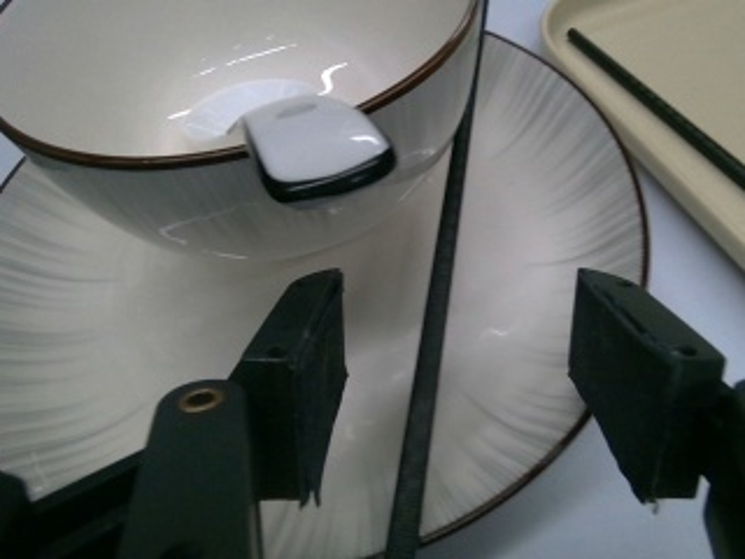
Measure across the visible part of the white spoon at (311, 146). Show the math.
Actual span: about 1.7 cm
Edge pixels: (255, 163), (378, 128)
Span in the image = sqrt((378 - 255)^2 + (163 - 128)^2) = 128 px
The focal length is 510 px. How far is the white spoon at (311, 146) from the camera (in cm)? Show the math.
Depth = focal length * actual span / span in the image = 510 * 1.7 / 128 = 6.8 cm
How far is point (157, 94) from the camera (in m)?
0.147
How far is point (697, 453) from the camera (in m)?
0.070
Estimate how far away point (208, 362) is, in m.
0.141
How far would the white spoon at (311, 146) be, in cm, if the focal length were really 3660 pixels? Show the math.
Depth = focal length * actual span / span in the image = 3660 * 1.7 / 128 = 48.6 cm
